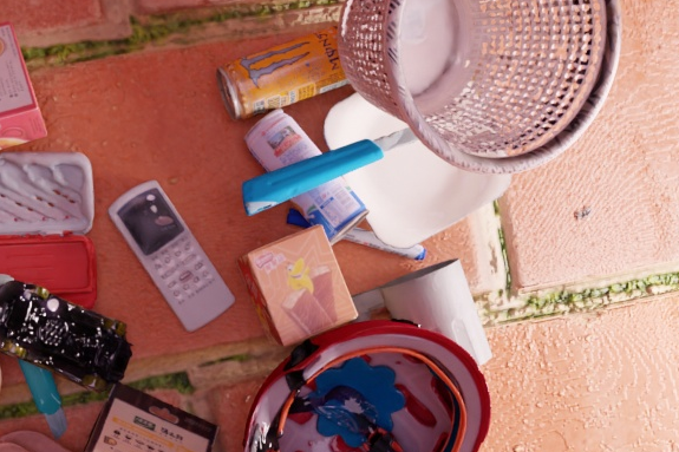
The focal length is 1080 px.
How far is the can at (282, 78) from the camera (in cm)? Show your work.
Edges: (222, 98), (339, 56)
Real span parallel to the image plane: about 12.2 cm
Span in pixels = sqrt((339 - 222)^2 + (98 - 56)^2) = 124 px
Depth = focal length * real span / span in pixels = 1080 * 12.2 / 124 = 106.3 cm
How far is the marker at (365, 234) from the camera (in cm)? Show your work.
Edges: (287, 214), (426, 255)
Real span parallel to the image plane: about 14.6 cm
Span in pixels = sqrt((426 - 287)^2 + (255 - 214)^2) = 145 px
Depth = focal length * real span / span in pixels = 1080 * 14.6 / 145 = 108.7 cm
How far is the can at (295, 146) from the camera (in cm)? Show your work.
Edges: (259, 120), (349, 230)
Real span parallel to the image plane: about 13.8 cm
Span in pixels = sqrt((349 - 259)^2 + (230 - 120)^2) = 142 px
Depth = focal length * real span / span in pixels = 1080 * 13.8 / 142 = 105.0 cm
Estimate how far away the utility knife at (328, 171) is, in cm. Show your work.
Edges: (243, 201), (410, 130)
Real span parallel to the image plane: about 17.1 cm
Span in pixels = sqrt((410 - 243)^2 + (201 - 130)^2) = 181 px
Depth = focal length * real span / span in pixels = 1080 * 17.1 / 181 = 102.0 cm
